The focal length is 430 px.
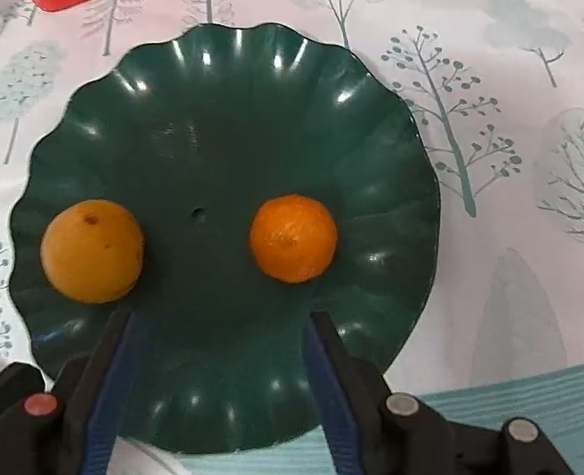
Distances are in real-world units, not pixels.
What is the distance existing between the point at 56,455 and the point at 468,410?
0.192 m

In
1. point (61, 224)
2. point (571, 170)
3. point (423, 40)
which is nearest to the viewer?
point (61, 224)

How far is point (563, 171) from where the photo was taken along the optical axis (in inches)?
8.53

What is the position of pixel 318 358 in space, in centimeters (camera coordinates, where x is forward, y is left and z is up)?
(10.5, -0.7, -3.0)

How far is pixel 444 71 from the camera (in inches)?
9.57

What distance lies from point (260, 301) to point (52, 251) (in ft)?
0.354

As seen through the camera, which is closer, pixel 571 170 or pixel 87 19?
pixel 571 170

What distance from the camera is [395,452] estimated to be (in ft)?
0.242

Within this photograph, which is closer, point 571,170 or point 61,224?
point 61,224

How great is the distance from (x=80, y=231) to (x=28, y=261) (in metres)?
0.066

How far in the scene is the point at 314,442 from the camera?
197mm

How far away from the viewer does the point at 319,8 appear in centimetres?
26.8

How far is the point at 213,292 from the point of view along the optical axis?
8.56 inches

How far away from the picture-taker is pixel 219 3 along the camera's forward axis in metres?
0.283

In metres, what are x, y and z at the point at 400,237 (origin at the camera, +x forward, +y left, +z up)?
(0.201, -0.052, 0.000)

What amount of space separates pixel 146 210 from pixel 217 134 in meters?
0.061

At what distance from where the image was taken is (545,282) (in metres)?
0.203

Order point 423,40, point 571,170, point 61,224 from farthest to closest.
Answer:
point 423,40
point 571,170
point 61,224

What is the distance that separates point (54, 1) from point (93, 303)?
0.281 metres

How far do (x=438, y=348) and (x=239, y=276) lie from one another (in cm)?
10.9

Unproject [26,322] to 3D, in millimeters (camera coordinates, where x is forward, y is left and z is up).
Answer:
(205, 148, -51)

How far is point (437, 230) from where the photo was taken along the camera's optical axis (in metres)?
0.194

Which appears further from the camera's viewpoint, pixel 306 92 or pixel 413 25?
pixel 413 25
